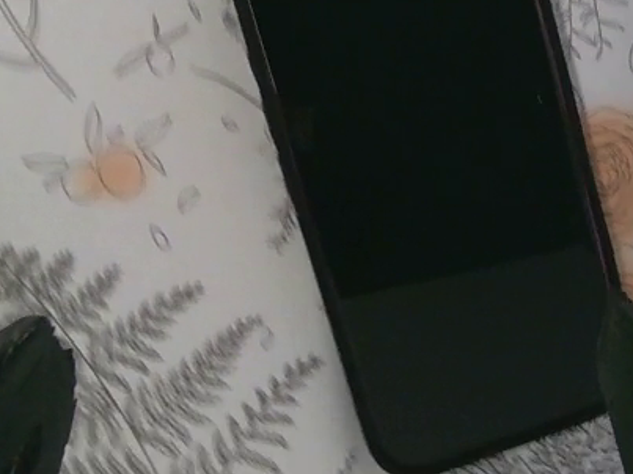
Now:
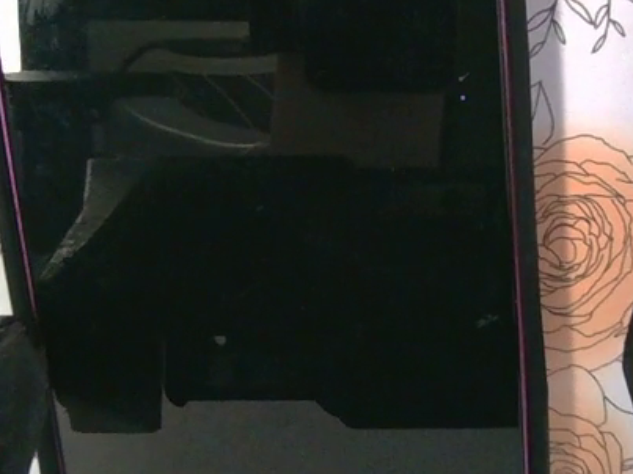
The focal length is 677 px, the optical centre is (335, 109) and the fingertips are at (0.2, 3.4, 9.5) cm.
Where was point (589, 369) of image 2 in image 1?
[631, 244]
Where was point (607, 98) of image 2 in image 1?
[610, 84]
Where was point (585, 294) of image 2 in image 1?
[619, 201]
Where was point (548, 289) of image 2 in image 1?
[603, 201]
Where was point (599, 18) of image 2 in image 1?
[596, 40]
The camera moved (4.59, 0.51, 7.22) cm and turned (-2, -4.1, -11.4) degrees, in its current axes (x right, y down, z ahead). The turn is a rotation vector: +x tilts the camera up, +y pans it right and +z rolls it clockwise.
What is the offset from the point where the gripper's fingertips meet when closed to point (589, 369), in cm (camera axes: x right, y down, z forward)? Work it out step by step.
Same point in image 1: (631, 244)
Lens distortion: small
With the camera's turn undone = (631, 244) rotated by (2, 4.1, 11.4) degrees = (656, 286)
Parallax in y = 286 - 369 = -83 px
Pixels from centre = 286 - 109 = 177 px
Depth = (focal length * move down - pixels from centre * move ahead) / parallax = (677 * 0.51 - 177 * 7.22) / (-83) = (345.27 - 1277.94) / (-83) = -932.67 / (-83) = 11.2 cm
Right of the camera = (x - centre x) * depth / focal length = (589 - 335) * 11.2 / 677 = 4.2 cm
Down from the camera = (y - centre y) * depth / focal length = (369 - 109) * 11.2 / 677 = 4.3 cm
From the fingertips = (right, down, depth) - fingertips = (4.2, 4.3, 11.2) - (0.2, 3.4, 9.5) = (4.0, 0.9, 1.7) cm
If I closed now, would that point be between the fingertips? maybe
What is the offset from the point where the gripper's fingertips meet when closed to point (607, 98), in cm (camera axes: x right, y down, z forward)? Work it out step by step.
Same point in image 1: (610, 84)
Lens distortion: small
With the camera's turn undone = (610, 84) rotated by (2, 4.1, 11.4) degrees = (670, 121)
Parallax in x = 670 - 607 = 63 px
Pixels from centre = 670 - 335 = 335 px
Depth = (focal length * move right - pixels from centre * move ahead) / parallax = (677 * 4.59 - 335 * 7.22) / 63 = (3107.43 - 2418.7) / 63 = 688.73 / 63 = 10.9 cm
Right of the camera = (x - centre x) * depth / focal length = (607 - 335) * 10.9 / 677 = 4.4 cm
Down from the camera = (y - centre y) * depth / focal length = (98 - 109) * 10.9 / 677 = -0.2 cm
From the fingertips = (right, down, depth) - fingertips = (4.4, -0.2, 10.9) - (0.2, 3.4, 9.5) = (4.2, -3.6, 1.4) cm
If I closed now, would that point be between the fingertips? no
